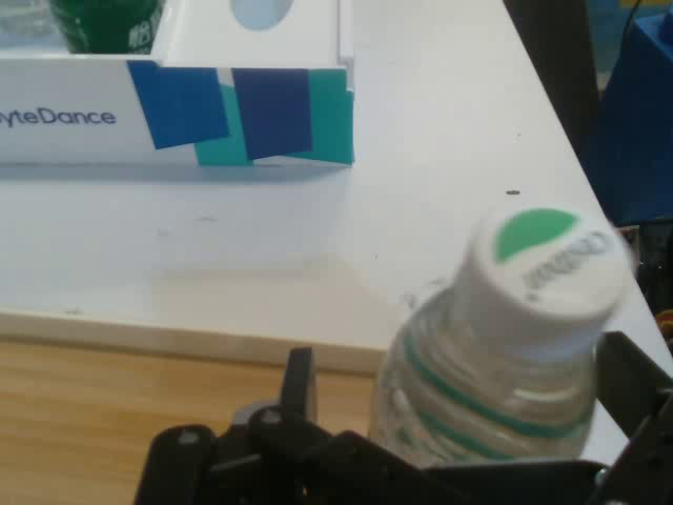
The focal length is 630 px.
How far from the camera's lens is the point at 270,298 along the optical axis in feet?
1.124

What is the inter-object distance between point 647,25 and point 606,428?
82.5 centimetres

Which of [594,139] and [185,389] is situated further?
[594,139]

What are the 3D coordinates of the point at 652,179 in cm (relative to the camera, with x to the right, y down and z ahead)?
(47.3, -10.9, 96.3)

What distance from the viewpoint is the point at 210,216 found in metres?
0.377

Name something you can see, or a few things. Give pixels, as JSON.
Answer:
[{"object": "bottle", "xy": [505, 359]}]

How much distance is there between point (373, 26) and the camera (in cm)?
49.2

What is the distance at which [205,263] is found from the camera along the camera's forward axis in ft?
1.170

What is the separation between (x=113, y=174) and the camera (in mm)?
396

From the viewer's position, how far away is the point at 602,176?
1097 mm

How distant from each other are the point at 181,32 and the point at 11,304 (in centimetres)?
17.5

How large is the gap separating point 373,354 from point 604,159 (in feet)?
2.986

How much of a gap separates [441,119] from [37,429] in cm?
30.1

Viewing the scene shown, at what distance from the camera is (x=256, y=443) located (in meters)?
0.124

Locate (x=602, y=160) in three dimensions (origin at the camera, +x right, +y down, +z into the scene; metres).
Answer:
(0.450, -0.155, 1.090)

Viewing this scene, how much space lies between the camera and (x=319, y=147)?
39.1 cm

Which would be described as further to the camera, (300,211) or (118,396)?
(300,211)

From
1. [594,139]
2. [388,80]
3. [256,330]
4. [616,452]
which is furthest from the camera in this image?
[594,139]
